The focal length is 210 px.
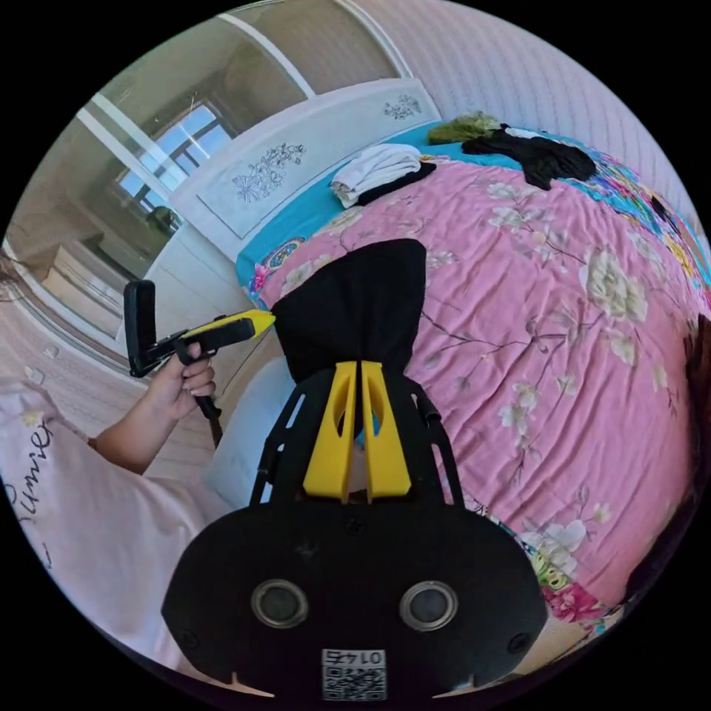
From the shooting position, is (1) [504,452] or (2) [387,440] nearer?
(2) [387,440]

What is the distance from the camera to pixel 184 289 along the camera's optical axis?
2.652 ft

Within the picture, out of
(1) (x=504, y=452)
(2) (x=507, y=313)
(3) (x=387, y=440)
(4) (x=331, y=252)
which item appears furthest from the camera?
(4) (x=331, y=252)

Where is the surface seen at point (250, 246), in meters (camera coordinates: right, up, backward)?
(-0.453, 0.499, -0.744)

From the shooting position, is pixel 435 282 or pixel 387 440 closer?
pixel 387 440

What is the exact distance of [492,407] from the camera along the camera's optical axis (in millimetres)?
209

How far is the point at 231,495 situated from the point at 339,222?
68.1 cm

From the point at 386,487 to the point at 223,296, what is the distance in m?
1.23

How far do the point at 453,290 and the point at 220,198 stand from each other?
3.243ft

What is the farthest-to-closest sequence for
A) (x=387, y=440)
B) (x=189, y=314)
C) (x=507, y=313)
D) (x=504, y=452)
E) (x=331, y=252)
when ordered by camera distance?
(x=189, y=314)
(x=331, y=252)
(x=507, y=313)
(x=504, y=452)
(x=387, y=440)

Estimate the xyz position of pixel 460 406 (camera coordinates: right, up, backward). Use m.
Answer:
(0.121, -0.049, -0.226)

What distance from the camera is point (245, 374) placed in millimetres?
1316

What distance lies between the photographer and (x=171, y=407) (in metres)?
0.21

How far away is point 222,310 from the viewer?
1.00 m

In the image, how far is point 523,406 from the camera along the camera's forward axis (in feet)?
0.63

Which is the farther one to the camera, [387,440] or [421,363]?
[421,363]

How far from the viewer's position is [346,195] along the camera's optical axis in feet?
1.70

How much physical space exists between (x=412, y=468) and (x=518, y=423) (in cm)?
20.7

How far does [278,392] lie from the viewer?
0.37 metres

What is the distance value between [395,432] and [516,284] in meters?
0.32

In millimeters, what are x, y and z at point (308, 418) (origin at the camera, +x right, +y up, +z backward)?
(-20, -22, -82)

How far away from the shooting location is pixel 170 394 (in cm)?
20.5

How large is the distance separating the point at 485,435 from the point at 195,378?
0.36m
